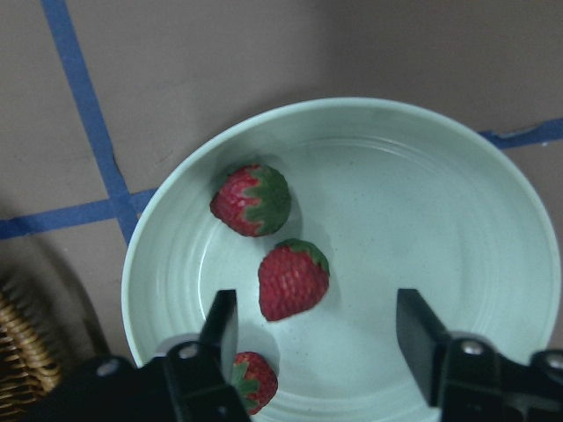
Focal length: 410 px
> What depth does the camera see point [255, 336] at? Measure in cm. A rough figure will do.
Roughly 21 cm
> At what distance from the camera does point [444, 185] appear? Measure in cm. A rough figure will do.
Roughly 18 cm
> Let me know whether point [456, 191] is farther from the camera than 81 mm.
Yes
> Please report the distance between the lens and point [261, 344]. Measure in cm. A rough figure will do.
Roughly 21 cm
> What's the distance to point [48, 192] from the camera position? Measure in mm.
Roughly 193 mm
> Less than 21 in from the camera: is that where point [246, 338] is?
Yes
